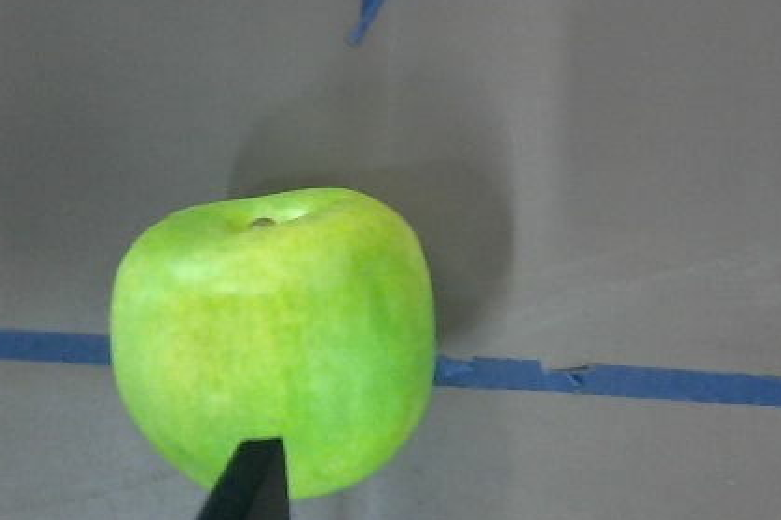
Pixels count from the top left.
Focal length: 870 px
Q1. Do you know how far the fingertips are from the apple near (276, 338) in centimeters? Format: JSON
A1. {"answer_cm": 7.2}

